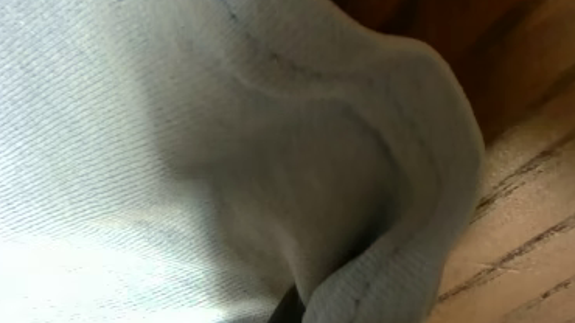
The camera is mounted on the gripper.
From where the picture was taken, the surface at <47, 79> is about 8.0 centimetres away.
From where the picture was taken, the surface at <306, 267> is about 8.6 centimetres away.
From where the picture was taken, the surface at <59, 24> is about 7.4 centimetres away.
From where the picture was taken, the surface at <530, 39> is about 6.2 centimetres away.
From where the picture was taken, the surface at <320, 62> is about 6.7 centimetres away.
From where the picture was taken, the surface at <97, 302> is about 11.0 centimetres away.
